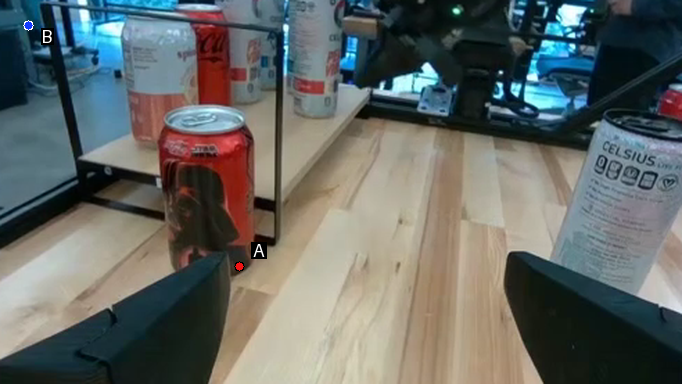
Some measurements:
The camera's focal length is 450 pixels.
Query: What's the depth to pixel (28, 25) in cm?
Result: ~328.7 centimeters.
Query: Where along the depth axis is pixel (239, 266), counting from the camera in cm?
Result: ~33.8 centimeters.
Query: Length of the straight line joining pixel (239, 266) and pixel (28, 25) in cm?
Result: ~395.8 centimeters.
